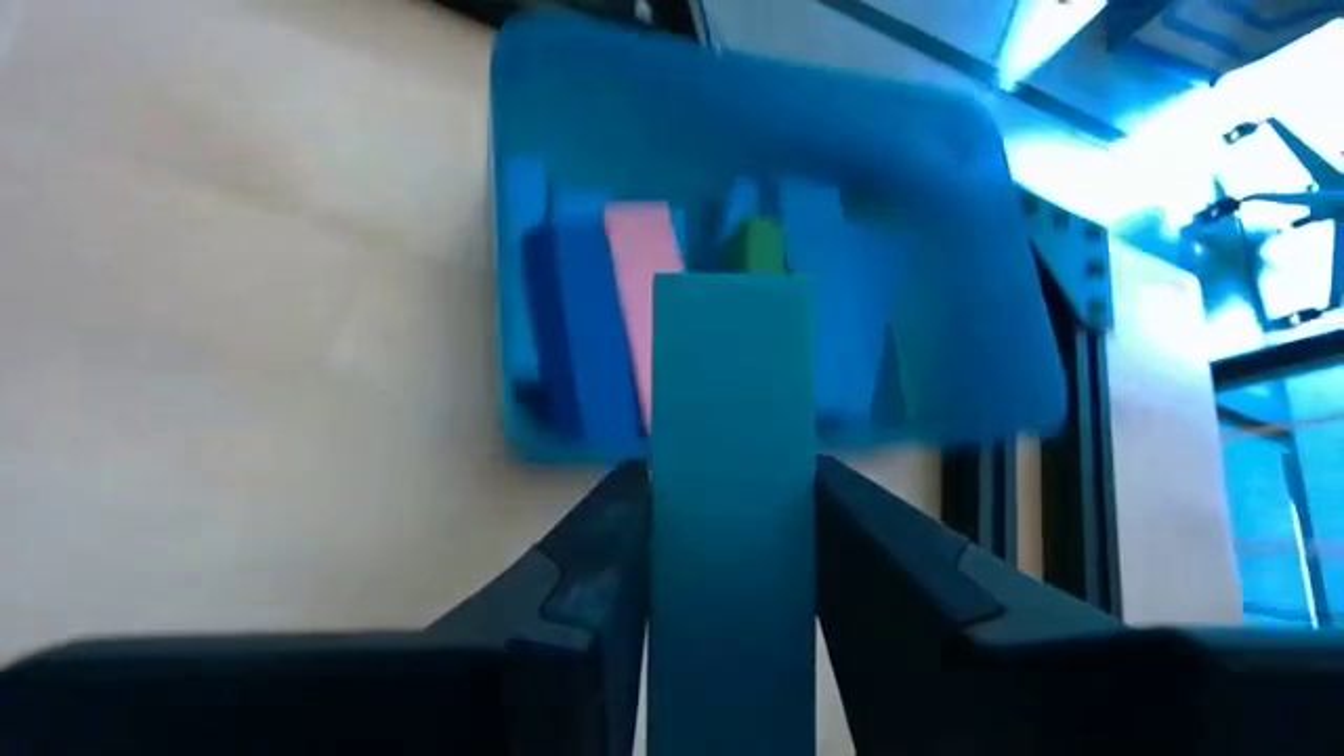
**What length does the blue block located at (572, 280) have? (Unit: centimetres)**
7.3 cm

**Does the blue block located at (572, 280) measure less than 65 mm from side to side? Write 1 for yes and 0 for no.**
1

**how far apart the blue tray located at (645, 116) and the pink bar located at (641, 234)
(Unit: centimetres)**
4.0 cm

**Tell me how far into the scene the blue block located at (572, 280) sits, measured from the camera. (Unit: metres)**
0.210 m

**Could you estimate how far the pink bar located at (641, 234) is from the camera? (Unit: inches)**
9.0 in

